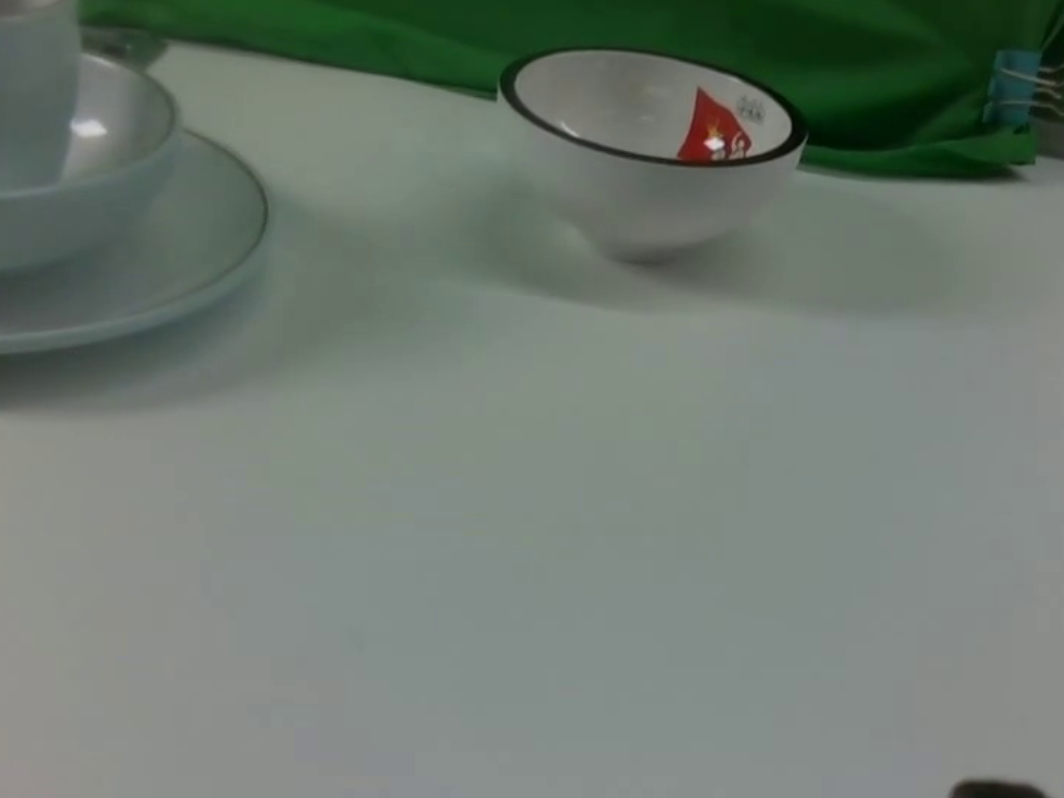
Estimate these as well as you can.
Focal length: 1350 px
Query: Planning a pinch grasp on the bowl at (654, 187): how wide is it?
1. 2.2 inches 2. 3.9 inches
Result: 2
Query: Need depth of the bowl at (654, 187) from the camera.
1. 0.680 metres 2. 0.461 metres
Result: 2
